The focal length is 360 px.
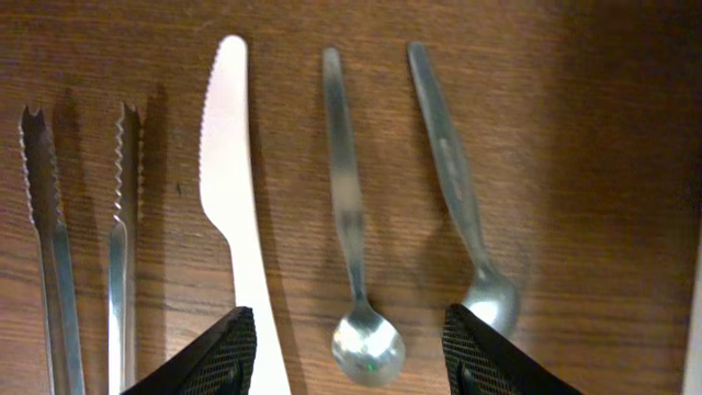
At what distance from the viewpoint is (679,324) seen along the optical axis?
13.8 cm

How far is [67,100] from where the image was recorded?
0.496 ft

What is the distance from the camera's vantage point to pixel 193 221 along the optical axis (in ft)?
0.492

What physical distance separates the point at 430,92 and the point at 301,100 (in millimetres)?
51

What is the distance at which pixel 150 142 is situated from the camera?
0.490 feet

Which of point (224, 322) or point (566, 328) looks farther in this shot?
point (566, 328)

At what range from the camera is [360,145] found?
0.143m

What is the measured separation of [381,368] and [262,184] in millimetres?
88

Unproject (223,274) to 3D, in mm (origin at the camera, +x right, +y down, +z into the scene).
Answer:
(-54, 32, 150)

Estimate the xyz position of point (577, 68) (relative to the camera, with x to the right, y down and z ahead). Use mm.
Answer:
(87, -50, 136)

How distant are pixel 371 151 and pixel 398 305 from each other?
2.50 inches

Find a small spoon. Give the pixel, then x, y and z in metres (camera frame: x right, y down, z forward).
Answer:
[357, 286], at (0.002, 0.036, 0.144)

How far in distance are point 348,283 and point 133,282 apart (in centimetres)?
9.3

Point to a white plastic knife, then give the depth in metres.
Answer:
(237,198), 0.145 metres

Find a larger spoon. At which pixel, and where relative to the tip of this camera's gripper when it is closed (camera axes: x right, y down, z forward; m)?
(461,198), offset (0.043, -0.034, 0.042)

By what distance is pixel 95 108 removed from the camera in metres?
0.150

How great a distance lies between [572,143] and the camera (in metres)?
0.138

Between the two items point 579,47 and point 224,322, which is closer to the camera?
point 224,322

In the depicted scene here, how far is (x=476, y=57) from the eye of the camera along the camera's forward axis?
139mm
